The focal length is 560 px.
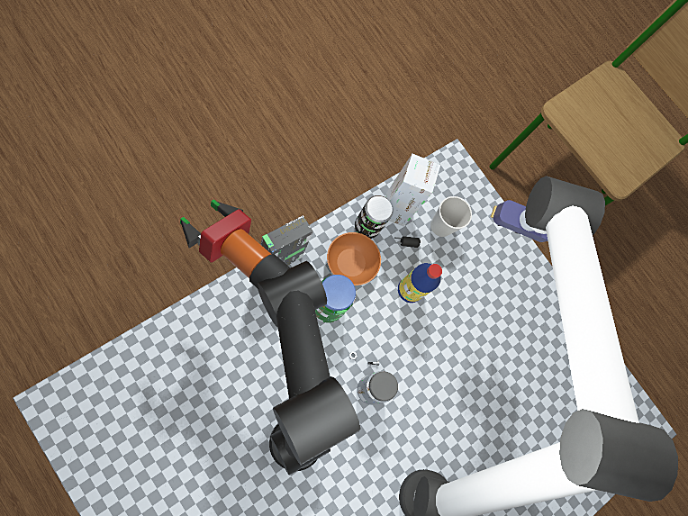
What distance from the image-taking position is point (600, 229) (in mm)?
2435

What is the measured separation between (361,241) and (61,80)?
5.032ft

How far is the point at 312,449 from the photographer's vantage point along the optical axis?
729mm

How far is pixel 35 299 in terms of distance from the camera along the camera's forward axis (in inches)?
75.43

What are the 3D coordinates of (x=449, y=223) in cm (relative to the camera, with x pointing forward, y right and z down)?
(141.3, 26.7, -8.6)

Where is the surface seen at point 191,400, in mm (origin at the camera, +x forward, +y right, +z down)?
(1180, -321, 300)

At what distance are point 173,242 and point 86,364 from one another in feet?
3.102

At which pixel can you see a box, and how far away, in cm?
(411, 188), 120.2 cm

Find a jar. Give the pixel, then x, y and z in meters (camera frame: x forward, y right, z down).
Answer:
(377, 387), at (1.139, 0.069, 0.264)

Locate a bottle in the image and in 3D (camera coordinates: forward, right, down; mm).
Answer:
[420,282], at (1212, 165, 53)

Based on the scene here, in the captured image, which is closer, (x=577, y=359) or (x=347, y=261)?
(x=577, y=359)

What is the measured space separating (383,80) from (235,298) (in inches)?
59.88

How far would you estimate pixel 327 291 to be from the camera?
1.162 meters

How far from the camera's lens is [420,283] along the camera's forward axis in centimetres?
121.1

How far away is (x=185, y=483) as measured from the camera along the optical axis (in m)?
1.133

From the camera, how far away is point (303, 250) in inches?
49.43

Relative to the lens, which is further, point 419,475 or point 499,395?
point 499,395

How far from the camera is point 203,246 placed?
0.970 metres

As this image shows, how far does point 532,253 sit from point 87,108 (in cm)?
171.9

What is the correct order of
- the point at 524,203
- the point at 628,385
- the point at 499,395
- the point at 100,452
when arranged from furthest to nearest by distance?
1. the point at 524,203
2. the point at 499,395
3. the point at 100,452
4. the point at 628,385
